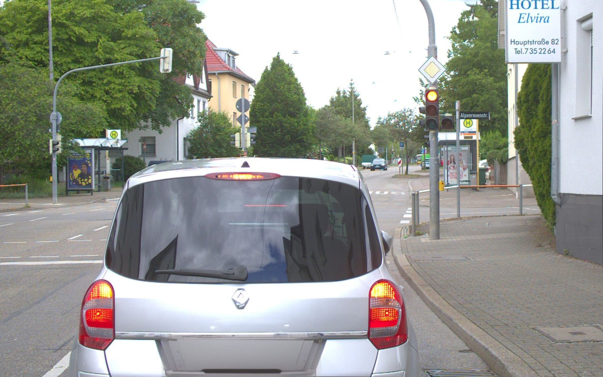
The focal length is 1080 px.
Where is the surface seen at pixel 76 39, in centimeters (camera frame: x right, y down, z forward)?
(-1305, -847, 6306)

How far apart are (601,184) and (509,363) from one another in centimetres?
744

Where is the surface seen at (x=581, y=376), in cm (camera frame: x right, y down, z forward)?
(196, 132, 746)

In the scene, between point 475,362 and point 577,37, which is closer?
point 475,362

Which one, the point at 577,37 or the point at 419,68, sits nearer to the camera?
the point at 577,37

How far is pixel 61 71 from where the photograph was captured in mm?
52565

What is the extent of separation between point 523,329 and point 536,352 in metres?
1.07

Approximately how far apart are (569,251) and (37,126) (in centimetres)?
3607

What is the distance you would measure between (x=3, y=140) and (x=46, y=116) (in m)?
2.35

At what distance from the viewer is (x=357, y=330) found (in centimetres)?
477

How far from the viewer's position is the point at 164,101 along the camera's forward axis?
217ft

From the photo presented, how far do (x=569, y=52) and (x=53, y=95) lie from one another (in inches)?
1463

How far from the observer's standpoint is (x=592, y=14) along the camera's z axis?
602 inches

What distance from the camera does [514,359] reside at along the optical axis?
8114mm

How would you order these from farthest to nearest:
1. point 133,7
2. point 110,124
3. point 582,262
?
1. point 133,7
2. point 110,124
3. point 582,262

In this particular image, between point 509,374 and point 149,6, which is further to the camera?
point 149,6

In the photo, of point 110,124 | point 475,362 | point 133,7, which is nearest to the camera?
point 475,362

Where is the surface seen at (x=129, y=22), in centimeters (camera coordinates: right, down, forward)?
(-1015, -959, 6424)

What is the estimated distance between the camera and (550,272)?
14.2 metres

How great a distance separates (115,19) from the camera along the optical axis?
63588 millimetres

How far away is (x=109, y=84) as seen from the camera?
203ft

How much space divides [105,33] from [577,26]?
50.1 meters

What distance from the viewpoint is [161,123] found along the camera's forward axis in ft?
259
